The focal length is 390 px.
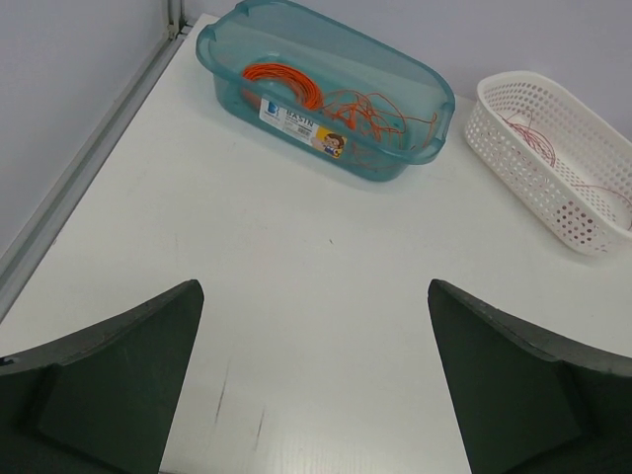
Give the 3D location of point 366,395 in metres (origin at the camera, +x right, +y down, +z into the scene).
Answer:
(0.050, 0.157, 0.397)

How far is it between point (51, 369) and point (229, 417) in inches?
12.62

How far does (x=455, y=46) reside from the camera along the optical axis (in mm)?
696

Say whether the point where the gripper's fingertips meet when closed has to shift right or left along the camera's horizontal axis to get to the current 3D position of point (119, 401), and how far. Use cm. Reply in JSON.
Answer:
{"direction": "left", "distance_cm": 4.4}

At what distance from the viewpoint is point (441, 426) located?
400mm

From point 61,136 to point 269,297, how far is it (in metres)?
0.33

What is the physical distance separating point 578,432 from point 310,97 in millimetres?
632

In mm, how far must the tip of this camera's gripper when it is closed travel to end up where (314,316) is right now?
288

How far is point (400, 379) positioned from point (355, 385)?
0.05 metres

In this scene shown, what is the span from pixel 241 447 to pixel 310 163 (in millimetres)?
372

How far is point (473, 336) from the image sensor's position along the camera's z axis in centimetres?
10.7

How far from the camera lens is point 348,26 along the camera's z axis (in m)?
0.69

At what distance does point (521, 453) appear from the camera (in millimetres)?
82

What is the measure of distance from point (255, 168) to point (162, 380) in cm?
44.2

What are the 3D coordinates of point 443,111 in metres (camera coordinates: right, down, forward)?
(0.189, -0.199, 0.582)

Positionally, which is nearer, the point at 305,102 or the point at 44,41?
the point at 44,41

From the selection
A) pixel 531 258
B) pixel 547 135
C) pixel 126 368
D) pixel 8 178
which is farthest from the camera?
pixel 547 135

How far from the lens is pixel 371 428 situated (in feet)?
1.25

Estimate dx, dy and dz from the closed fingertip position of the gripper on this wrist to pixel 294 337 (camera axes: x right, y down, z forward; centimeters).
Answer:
(-2.4, 8.3, 26.2)

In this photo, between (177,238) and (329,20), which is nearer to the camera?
(177,238)

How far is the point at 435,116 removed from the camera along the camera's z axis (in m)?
0.60

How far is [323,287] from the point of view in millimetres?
453

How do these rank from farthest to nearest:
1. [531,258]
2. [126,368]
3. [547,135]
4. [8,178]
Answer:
[547,135]
[531,258]
[8,178]
[126,368]

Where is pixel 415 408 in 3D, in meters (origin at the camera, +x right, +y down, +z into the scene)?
(0.101, 0.172, 0.402)

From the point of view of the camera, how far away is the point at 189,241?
44.2 centimetres

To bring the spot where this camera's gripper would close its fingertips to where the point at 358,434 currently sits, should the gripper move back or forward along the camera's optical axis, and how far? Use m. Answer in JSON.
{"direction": "forward", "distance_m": 0.226}

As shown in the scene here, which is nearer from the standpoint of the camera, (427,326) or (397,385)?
(397,385)
